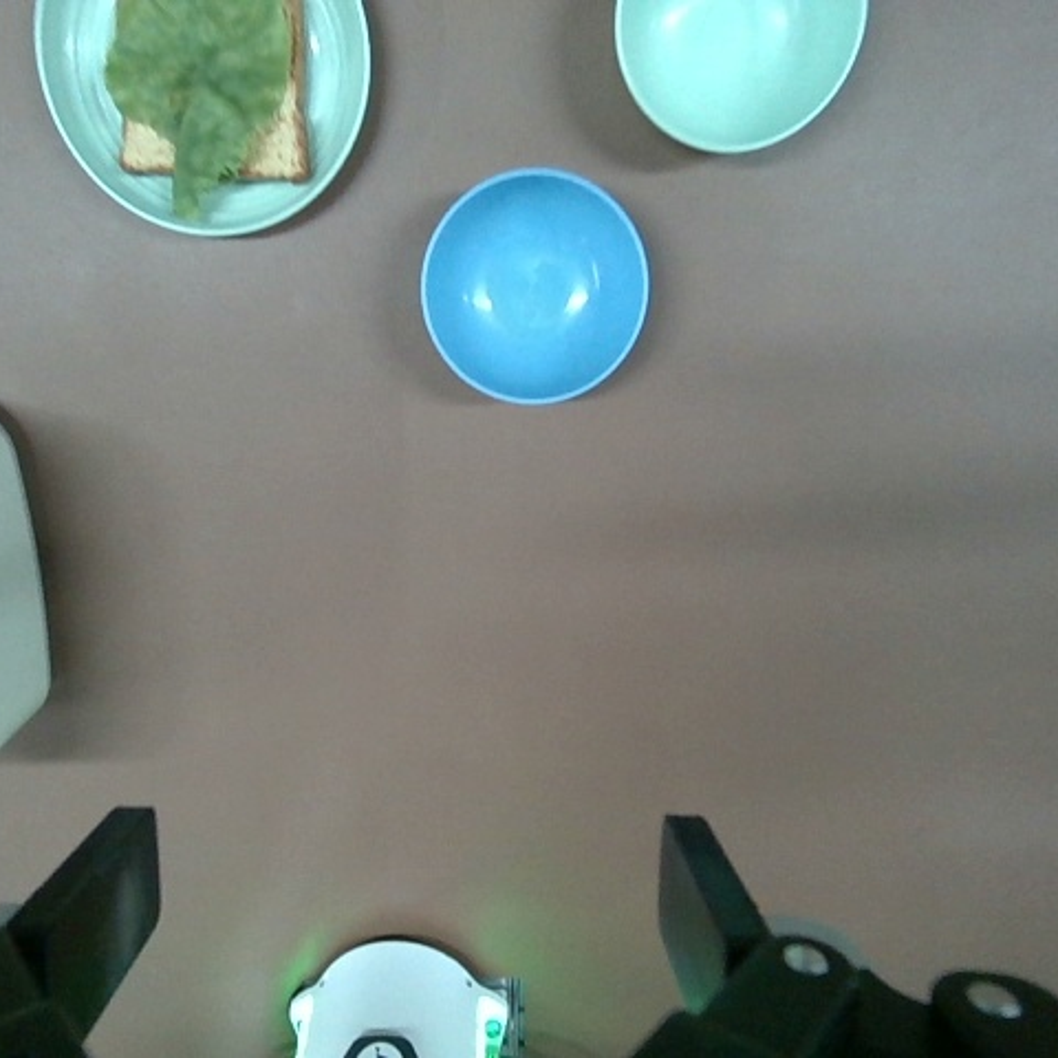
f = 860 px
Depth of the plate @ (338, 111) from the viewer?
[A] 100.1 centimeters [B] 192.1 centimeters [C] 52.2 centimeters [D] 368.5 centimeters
C

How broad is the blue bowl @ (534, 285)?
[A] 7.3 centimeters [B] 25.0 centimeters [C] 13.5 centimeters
C

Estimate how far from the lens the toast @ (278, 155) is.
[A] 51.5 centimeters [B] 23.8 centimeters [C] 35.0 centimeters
A

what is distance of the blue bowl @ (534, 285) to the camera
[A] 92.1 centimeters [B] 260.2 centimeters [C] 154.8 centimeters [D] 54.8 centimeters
D

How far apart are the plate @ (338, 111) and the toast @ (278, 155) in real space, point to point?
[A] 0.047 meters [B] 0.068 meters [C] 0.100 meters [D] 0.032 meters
A

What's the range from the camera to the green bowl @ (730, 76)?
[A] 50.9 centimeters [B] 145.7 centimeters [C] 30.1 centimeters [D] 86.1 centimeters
A

